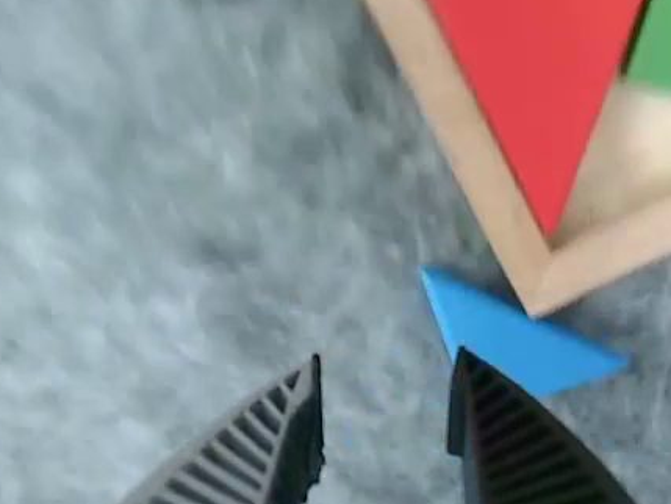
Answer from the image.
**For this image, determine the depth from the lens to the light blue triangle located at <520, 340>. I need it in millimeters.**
145 mm

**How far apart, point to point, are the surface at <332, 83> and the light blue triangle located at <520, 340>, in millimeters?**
66 mm

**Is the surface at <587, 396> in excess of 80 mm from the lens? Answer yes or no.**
yes

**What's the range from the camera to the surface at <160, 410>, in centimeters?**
16.5 cm

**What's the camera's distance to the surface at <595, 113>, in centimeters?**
12.9 cm

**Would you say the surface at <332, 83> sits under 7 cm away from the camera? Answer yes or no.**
no

